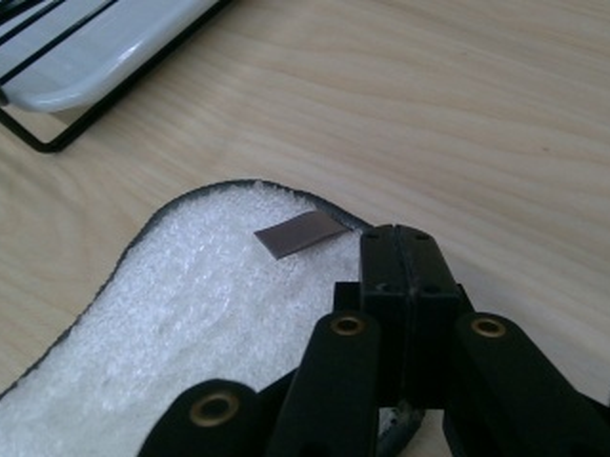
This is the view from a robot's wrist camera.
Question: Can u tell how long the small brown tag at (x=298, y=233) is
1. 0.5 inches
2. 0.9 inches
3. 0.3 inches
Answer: 2

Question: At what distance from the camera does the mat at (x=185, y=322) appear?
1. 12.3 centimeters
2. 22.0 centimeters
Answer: 1

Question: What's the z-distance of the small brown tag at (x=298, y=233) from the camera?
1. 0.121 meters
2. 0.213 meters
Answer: 1

